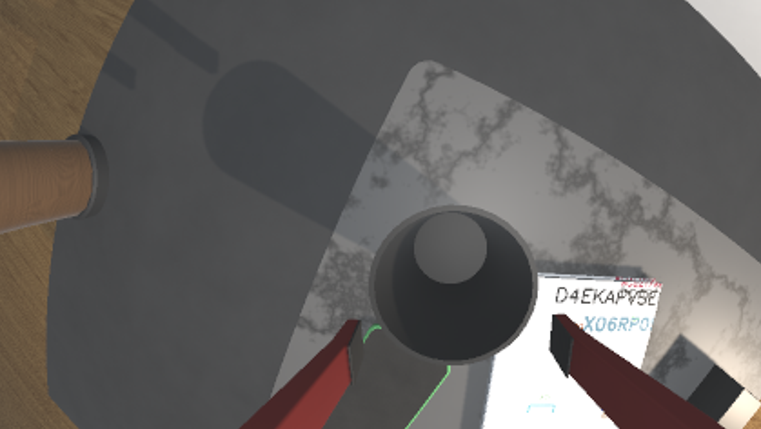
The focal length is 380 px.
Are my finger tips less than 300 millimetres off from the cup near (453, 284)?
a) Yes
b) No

a

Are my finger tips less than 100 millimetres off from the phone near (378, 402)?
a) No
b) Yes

a

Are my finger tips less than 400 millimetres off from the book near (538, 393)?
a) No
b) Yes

b

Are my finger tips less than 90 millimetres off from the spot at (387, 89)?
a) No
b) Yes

a

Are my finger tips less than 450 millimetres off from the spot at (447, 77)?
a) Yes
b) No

a

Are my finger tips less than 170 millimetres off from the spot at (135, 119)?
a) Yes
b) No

b

